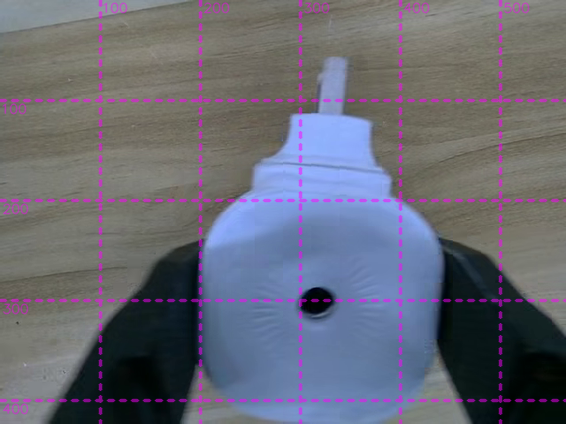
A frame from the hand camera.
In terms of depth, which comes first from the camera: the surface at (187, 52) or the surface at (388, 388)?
The surface at (388, 388).
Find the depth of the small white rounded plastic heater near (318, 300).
Roughly 8.2 cm.
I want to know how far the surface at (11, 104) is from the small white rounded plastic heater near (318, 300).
Roughly 11.8 cm.
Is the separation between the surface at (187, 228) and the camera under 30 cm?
Yes.
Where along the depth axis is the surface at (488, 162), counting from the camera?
Roughly 11.1 cm.
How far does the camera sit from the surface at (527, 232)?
Roughly 11.3 cm.
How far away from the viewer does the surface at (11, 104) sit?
Roughly 11.2 cm.
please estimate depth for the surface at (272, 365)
Roughly 8.0 cm.
